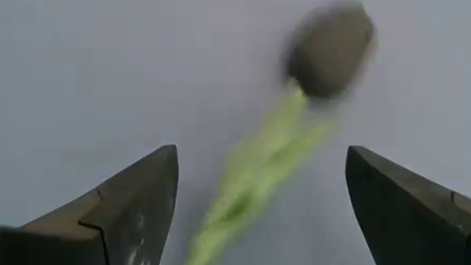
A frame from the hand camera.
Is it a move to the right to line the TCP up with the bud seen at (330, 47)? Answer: Yes.
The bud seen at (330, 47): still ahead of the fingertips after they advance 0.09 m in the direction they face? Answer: No.
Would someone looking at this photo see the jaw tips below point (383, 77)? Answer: Yes.
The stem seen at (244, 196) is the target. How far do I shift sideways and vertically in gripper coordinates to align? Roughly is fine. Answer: Left: 1 cm / down: 4 cm.
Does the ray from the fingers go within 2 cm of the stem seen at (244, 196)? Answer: No.
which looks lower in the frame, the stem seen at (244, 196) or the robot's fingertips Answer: The stem seen at (244, 196).
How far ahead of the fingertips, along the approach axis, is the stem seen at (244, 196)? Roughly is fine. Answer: 4 cm.
